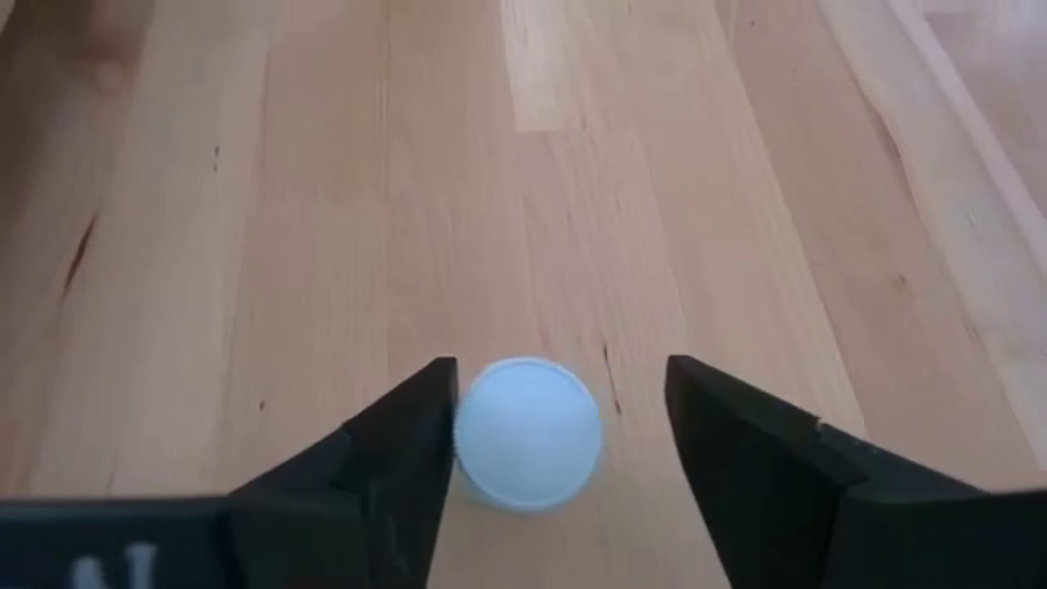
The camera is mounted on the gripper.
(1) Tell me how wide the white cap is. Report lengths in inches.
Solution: 1.0 inches
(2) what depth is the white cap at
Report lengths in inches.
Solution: 3.7 inches
